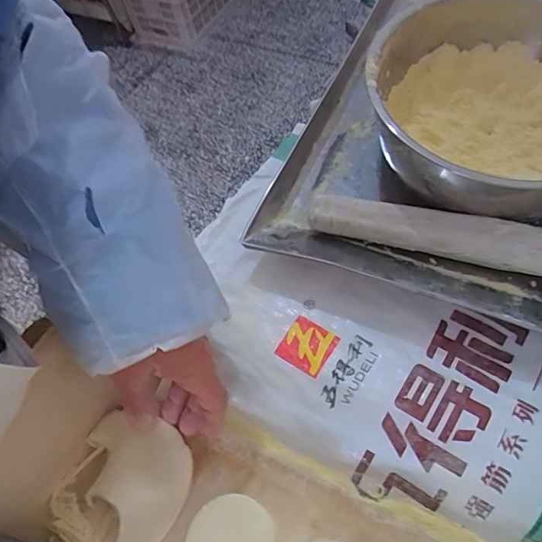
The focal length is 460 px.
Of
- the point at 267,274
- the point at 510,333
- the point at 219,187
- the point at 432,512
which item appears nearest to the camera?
the point at 432,512

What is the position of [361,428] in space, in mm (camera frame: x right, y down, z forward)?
(74, 128, 363)

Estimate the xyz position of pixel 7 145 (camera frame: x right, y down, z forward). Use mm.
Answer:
(-154, -73, 295)

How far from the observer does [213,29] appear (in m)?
2.27

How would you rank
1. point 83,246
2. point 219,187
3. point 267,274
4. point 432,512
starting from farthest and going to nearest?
1. point 219,187
2. point 267,274
3. point 432,512
4. point 83,246

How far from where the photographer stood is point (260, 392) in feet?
1.32

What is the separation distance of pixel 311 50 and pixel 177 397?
2.07m

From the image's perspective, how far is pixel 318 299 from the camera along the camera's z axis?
426mm

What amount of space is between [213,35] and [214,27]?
0.161 ft

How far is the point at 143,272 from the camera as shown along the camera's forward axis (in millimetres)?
295

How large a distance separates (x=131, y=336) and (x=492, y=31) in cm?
49.9

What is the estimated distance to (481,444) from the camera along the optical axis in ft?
1.08

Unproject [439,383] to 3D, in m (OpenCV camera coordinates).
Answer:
(0.139, 0.093, 0.364)

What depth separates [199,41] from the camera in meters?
2.21

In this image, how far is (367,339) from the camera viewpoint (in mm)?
393

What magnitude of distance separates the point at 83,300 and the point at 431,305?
0.28 meters

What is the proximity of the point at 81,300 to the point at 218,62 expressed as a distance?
2.10 metres

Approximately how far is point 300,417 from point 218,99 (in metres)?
1.89

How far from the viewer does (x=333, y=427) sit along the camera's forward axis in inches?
14.64

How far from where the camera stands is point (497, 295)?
38.2cm

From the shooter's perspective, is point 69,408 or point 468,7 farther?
point 468,7

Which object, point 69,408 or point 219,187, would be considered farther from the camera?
point 219,187
